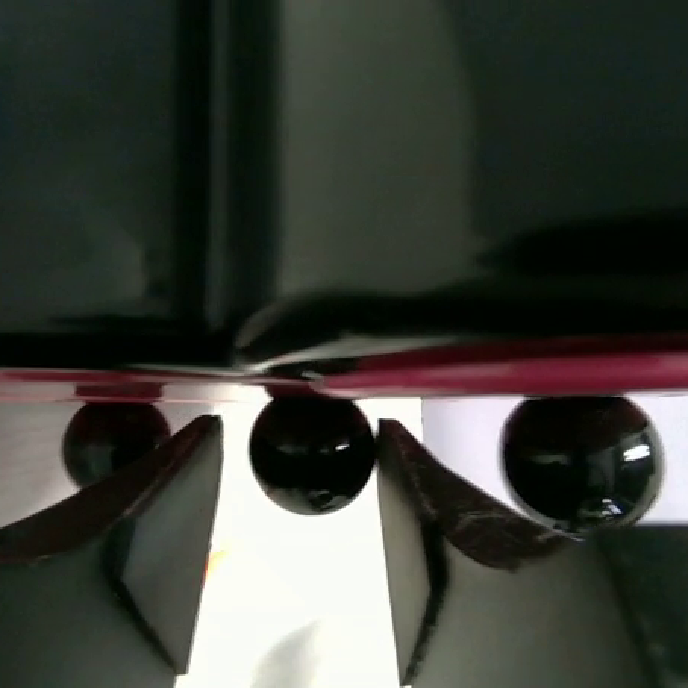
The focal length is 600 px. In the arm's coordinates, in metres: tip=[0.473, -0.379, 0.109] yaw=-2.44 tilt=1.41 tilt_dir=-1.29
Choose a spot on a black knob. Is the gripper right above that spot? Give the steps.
Black knob: pixel (582, 456)
Going straight down, the gripper lands at: (296, 430)
Error right in the picture: about -0.013 m (measured in the arm's xy plane; from this camera angle, the point appears right of the landing spot)
Error up in the picture: about -0.009 m
Picture right, in the arm's axes = (cos(yaw), sin(yaw)) = (cos(-2.44), sin(-2.44)) = (-0.764, -0.645)
Picture up, in the arm's axes = (-sin(yaw), cos(yaw)) = (0.645, -0.764)
Move = error right * picture right + error up * picture up = -0.013 * (-0.764, -0.645) + (-0.009) * (0.645, -0.764) = (0.004, 0.015) m
New position = tip + move = (0.473, -0.379) + (0.004, 0.015) = (0.477, -0.364) m
Length of the move = sqrt(0.004^2 + 0.015^2) = 0.016 m
Lined up (within 0.02 m)? 0.016 < 0.02, so yes
